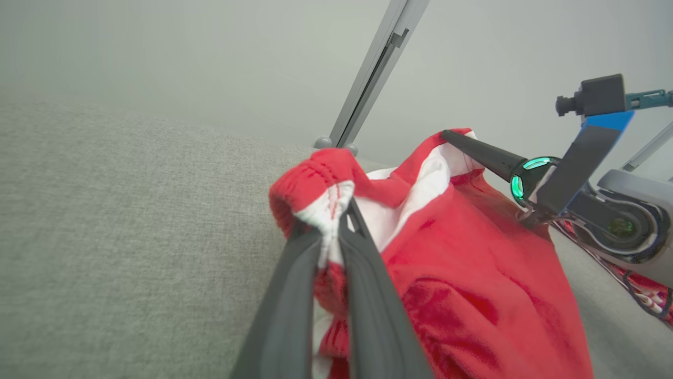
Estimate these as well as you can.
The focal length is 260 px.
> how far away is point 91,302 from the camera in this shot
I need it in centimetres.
Approximately 9.5 cm.
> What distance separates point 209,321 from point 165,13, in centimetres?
Approximately 47.5 cm.
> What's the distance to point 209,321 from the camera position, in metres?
Approximately 0.106 m.
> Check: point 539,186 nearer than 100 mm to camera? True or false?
False.
